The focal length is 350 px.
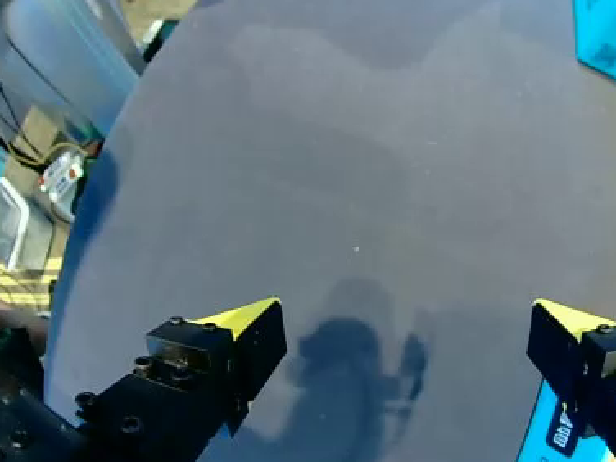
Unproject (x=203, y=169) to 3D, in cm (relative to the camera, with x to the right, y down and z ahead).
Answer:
(-13.2, -7.0, 41.2)

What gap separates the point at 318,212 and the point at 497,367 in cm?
26.0

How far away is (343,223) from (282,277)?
8.8 cm

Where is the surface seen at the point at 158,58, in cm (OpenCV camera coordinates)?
(-25.9, -25.4, 46.9)

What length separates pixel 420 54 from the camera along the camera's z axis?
401 millimetres

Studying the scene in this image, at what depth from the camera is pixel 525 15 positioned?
15.43 inches

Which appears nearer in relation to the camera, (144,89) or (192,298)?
(192,298)

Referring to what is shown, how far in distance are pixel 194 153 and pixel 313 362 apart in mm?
283

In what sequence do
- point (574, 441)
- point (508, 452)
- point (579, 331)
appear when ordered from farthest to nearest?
point (508, 452) > point (574, 441) > point (579, 331)

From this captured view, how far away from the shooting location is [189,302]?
38.2 cm

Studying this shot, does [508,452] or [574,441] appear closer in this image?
[574,441]

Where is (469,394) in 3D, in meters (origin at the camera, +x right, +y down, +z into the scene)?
(0.157, 0.183, 0.314)

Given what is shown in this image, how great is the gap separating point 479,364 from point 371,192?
0.736 feet

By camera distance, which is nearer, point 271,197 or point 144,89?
point 271,197

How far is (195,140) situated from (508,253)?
40.3 cm

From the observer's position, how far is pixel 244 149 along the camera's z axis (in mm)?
408

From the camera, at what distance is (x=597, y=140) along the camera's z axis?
13.22 inches

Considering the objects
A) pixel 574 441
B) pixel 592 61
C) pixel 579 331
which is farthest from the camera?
pixel 592 61

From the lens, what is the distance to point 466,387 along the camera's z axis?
0.316 metres

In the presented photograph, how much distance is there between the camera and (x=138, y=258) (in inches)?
15.85

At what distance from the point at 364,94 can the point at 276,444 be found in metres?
0.428

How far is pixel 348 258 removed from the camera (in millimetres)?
363

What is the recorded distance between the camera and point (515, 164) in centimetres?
35.1
